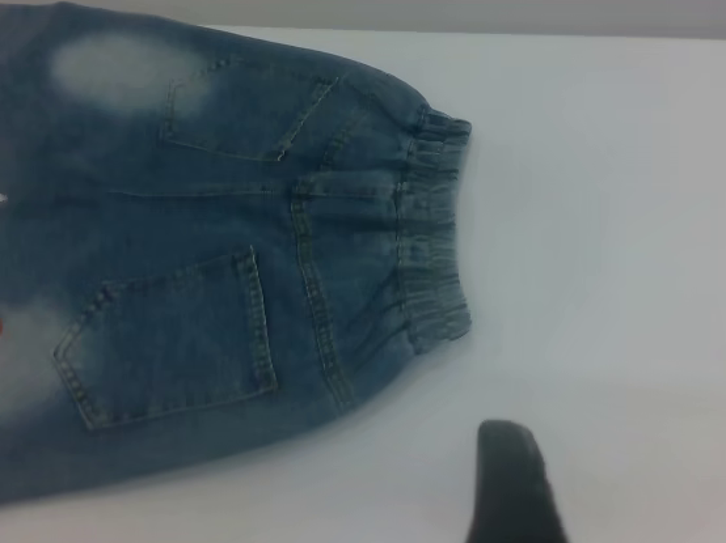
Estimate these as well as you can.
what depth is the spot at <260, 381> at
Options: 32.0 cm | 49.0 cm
49.0 cm
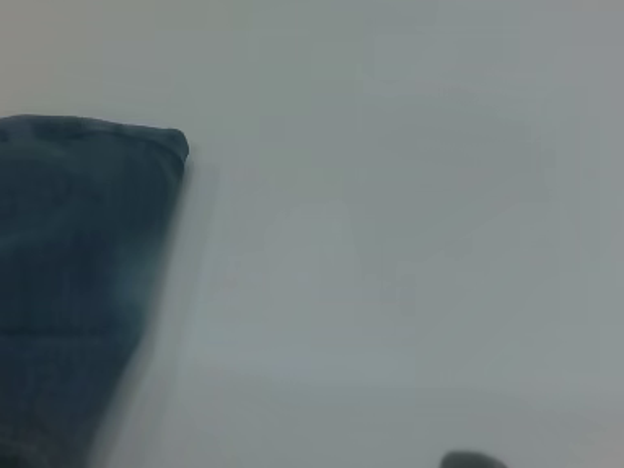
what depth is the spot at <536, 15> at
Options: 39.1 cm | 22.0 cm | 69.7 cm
69.7 cm
